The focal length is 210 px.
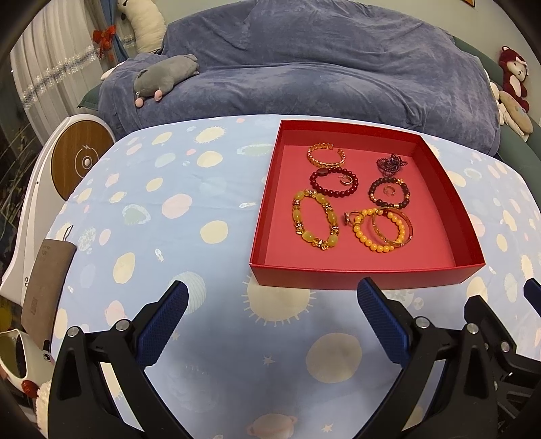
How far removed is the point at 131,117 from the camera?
81.0 centimetres

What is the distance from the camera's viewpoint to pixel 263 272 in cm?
16.6

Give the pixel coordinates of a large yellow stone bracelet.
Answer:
(314, 220)

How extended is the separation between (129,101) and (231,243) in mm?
1098

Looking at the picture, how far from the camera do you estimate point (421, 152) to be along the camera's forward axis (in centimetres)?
26.5

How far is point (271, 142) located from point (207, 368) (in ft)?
1.12

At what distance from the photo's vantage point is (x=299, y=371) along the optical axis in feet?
0.47

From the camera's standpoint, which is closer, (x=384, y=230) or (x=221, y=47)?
(x=384, y=230)

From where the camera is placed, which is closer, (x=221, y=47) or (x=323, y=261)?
(x=323, y=261)

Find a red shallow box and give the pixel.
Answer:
(364, 272)

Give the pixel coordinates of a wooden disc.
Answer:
(79, 160)

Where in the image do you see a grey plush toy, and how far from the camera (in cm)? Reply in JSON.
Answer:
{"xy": [166, 76], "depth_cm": 76.7}

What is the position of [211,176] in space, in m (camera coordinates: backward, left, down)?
(-0.305, 0.091, -0.067)

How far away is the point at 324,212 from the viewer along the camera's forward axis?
0.24 m

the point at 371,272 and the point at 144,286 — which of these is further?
the point at 144,286

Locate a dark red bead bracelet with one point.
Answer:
(333, 184)

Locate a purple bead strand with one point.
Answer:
(392, 164)

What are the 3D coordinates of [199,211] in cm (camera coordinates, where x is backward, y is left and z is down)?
(-26.2, 9.4, -1.1)

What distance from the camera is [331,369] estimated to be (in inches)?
5.55

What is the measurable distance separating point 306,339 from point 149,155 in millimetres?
436

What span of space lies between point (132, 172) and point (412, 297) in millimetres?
495

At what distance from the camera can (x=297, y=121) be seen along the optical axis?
0.30 m

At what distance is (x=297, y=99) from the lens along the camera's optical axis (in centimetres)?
71.4
